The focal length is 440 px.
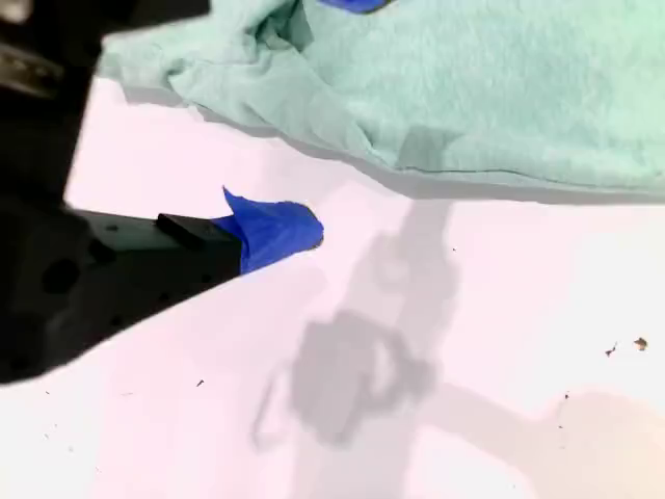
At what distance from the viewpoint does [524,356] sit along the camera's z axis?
14.2 centimetres

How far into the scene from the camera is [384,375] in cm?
16.3

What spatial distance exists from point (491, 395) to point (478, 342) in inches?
0.71

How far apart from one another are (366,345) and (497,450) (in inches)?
2.20

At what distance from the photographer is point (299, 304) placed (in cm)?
18.9

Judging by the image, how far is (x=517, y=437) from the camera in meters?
0.14

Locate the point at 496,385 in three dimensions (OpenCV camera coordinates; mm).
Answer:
(45, 51, 144)

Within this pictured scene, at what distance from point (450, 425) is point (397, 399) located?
0.02 meters

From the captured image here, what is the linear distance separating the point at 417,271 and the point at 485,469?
0.234ft

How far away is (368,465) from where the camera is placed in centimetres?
15.8

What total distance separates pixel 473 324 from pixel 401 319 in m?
0.03

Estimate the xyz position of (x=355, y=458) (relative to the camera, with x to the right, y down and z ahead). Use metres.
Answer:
(0.000, 0.085, 0.161)

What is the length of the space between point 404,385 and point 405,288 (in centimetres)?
3.7

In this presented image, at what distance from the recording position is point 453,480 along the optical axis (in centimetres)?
14.4

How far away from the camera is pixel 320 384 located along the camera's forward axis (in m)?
0.17

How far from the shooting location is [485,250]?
0.506ft

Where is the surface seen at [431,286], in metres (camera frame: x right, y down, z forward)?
(0.027, 0.018, 0.161)

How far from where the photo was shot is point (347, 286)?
179 millimetres
